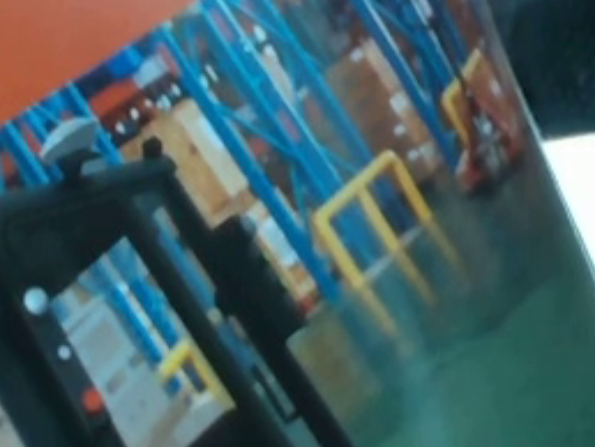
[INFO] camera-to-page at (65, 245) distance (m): 0.173
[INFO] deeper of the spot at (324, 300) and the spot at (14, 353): spot at (324, 300)
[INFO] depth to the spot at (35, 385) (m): 0.166
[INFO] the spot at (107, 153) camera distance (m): 0.180
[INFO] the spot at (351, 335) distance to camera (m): 0.194
